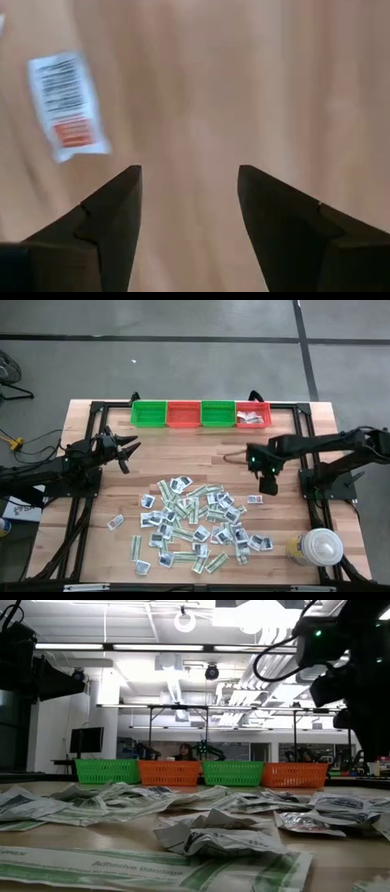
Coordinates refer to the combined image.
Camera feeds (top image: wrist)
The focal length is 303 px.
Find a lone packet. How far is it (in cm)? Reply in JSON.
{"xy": [69, 105], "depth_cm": 16.8}
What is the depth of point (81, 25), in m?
0.155
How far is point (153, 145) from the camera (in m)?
0.168
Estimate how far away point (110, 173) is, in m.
0.177
